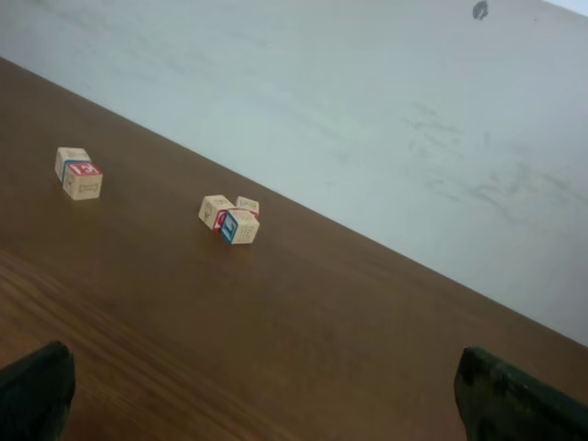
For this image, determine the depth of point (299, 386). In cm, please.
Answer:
32.6
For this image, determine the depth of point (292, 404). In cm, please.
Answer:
30.7
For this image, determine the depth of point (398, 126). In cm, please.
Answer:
58.0
